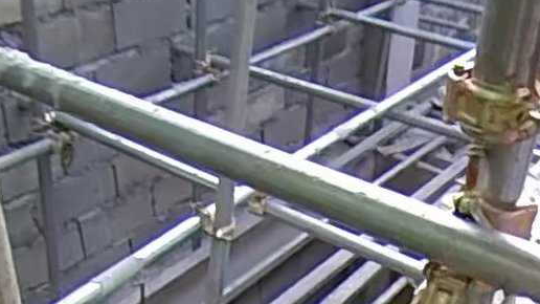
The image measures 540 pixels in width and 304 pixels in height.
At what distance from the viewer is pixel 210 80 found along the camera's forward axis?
2647 millimetres

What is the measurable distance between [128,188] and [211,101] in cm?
47.1

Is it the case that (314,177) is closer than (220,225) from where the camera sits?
Yes

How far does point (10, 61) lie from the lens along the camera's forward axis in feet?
2.85

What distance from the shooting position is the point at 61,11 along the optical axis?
233.7 cm

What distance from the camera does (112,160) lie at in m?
2.67

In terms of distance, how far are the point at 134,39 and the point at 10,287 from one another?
4.851 ft

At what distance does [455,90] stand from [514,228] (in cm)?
16.5

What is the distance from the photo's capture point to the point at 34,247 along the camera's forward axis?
2.71m

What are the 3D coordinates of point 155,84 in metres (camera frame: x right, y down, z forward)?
(-0.433, -0.255, 2.777)

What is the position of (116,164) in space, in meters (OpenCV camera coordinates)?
(-0.563, 0.047, 2.683)

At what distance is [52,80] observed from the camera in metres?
0.85

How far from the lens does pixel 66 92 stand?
826 millimetres

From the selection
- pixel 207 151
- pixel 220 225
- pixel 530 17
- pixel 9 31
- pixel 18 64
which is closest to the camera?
pixel 530 17

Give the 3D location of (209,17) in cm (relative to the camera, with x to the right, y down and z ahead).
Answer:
(-22.6, -51.0, 277.5)

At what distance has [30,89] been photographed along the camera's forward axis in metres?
0.87

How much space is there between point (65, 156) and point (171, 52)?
55.7 cm

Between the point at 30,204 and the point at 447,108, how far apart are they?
2.26 metres

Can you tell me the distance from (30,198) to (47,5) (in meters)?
0.69

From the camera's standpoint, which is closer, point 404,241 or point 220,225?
point 404,241

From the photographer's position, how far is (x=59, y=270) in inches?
111.85

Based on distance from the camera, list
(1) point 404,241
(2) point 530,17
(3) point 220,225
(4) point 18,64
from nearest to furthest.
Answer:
(2) point 530,17 → (1) point 404,241 → (4) point 18,64 → (3) point 220,225

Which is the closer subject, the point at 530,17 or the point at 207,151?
the point at 530,17
